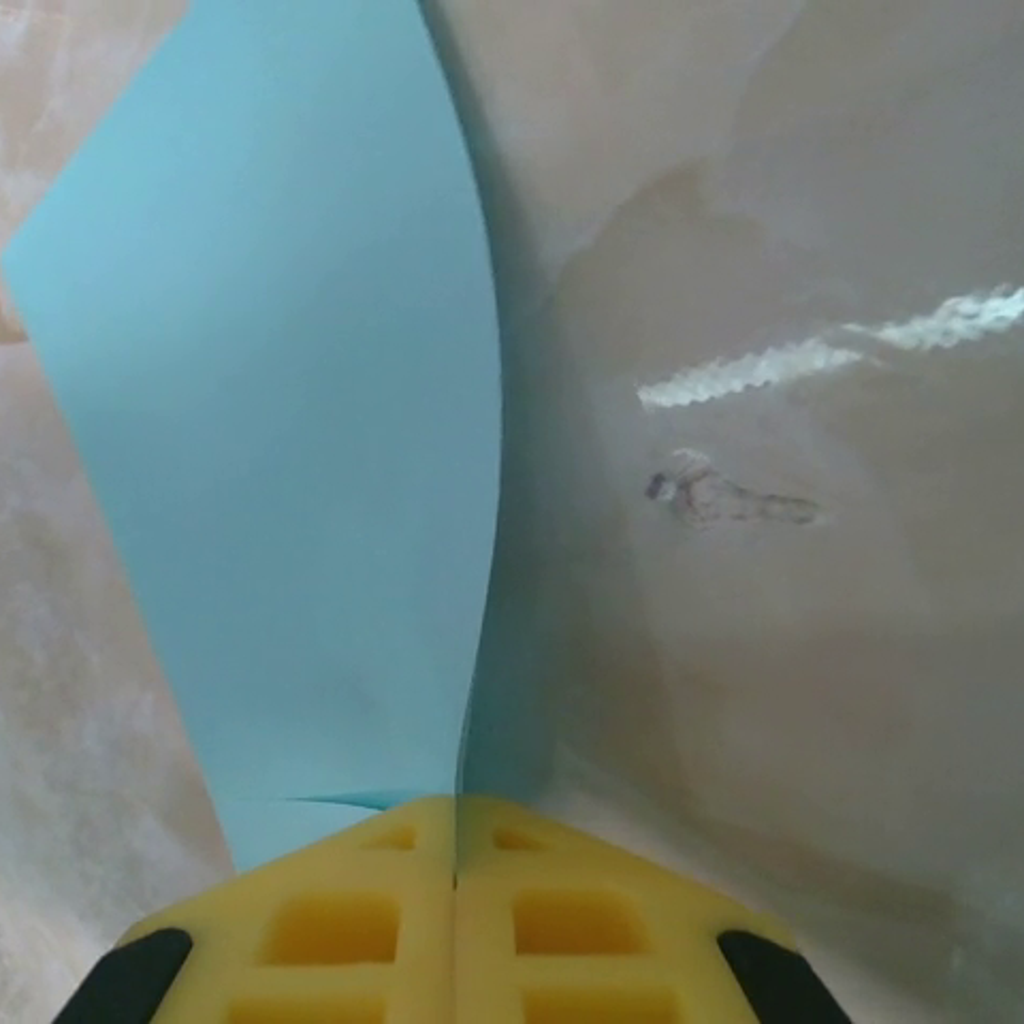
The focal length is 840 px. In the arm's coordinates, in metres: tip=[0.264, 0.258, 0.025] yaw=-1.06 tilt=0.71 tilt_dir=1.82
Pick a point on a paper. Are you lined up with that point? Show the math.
Paper: at (248, 276)
Where the gripper would land if it went straight down: (538, 777)
Error right in the picture ≈ -0.046 m
Error up in the picture ≈ 0.060 m
Picture right, in the arm's axes = (cos(yaw), sin(yaw)) = (cos(-1.06), sin(-1.06)) = (0.489, -0.872)
Picture up, in the arm's axes = (-sin(yaw), cos(yaw)) = (0.872, 0.489)
Move = error right · picture right + error up · picture up = -0.046 · (0.489, -0.872) + 0.060 · (0.872, 0.489) = (0.030, 0.069) m
Goal = tip + move = (0.264, 0.258) + (0.030, 0.069) = (0.294, 0.327) m
Length of the move = √(0.030² + 0.069²) = 0.075 m
Lined up (within 0.02 m)? 0.075 ≥ 0.02, so no
